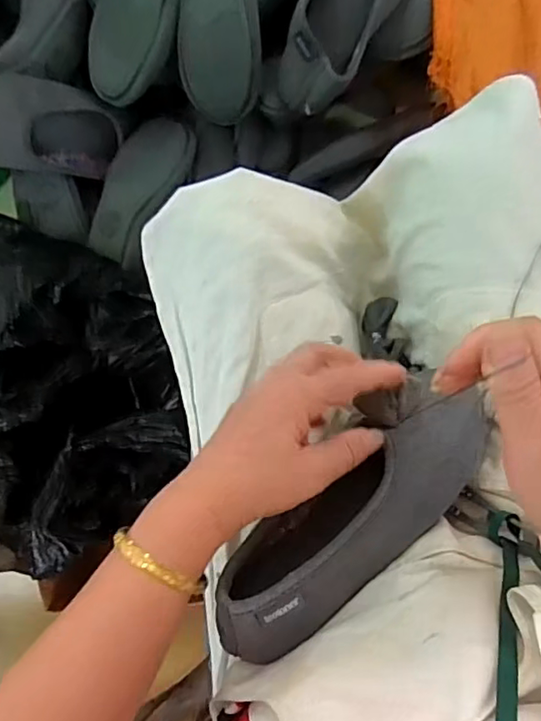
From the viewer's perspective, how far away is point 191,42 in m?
0.740

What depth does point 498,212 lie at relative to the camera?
15.92 inches

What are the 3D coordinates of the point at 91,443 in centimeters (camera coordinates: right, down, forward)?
(-17.9, 9.0, 60.1)

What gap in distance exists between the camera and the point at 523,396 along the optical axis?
25.0cm

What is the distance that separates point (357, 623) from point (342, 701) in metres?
0.082

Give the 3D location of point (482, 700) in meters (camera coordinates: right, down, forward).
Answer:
(0.089, 0.143, 0.215)

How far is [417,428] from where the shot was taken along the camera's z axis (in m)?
0.372

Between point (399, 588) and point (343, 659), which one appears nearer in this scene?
point (343, 659)

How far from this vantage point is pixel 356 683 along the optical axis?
250mm

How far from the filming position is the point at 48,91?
0.766m

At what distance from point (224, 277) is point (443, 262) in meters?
0.158

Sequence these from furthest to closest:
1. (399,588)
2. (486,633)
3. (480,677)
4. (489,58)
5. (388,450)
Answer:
(489,58) > (388,450) > (399,588) > (486,633) > (480,677)

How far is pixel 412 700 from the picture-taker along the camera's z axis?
0.226m

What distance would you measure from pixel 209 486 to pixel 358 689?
0.132 metres

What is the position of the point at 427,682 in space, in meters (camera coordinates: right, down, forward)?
(0.071, 0.145, 0.235)

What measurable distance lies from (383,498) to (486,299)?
6.11 inches

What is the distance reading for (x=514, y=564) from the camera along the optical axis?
32.0 cm

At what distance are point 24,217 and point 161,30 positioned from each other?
289 mm

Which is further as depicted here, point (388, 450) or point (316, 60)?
point (316, 60)

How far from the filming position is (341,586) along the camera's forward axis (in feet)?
1.117

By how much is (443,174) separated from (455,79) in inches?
12.95

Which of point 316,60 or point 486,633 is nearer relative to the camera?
point 486,633

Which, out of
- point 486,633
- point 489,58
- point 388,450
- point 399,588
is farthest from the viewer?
point 489,58
